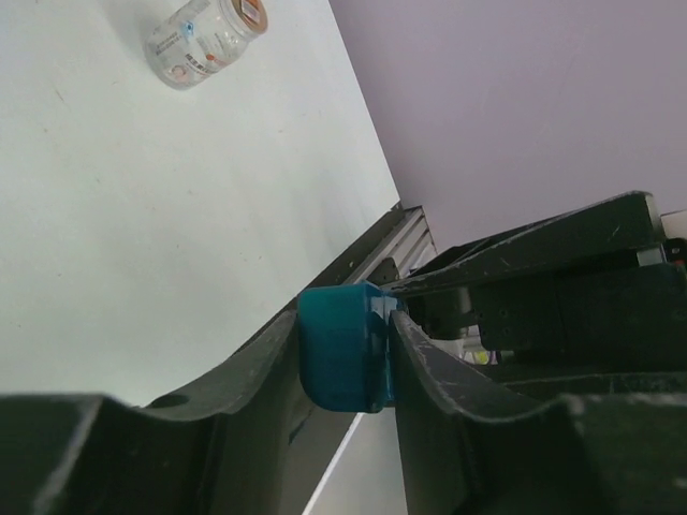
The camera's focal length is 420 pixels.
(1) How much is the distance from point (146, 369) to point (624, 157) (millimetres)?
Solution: Point (146, 369) and point (624, 157) sit about 726 mm from each other.
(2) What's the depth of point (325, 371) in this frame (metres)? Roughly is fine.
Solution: The range from the camera to point (325, 371) is 0.13 m.
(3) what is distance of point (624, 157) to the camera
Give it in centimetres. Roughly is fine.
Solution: Point (624, 157) is at a depth of 66 cm.
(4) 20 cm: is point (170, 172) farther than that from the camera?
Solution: Yes.
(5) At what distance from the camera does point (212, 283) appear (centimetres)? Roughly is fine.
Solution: The range from the camera to point (212, 283) is 35 cm.
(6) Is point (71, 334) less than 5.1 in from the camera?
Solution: No.
